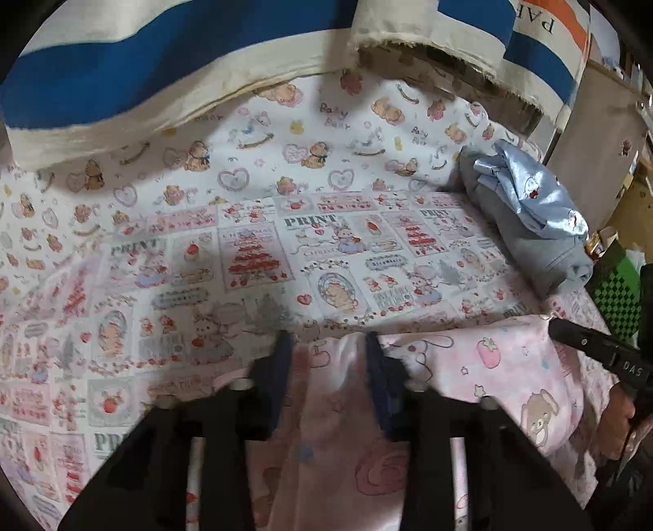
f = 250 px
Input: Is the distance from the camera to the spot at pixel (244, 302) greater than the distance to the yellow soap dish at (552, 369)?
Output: There isn't a yellow soap dish in this view.
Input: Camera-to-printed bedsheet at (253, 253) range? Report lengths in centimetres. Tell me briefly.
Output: Estimated at 19.8 centimetres.
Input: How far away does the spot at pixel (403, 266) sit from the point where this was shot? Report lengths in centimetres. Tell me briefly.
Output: Depth: 22.2 centimetres.
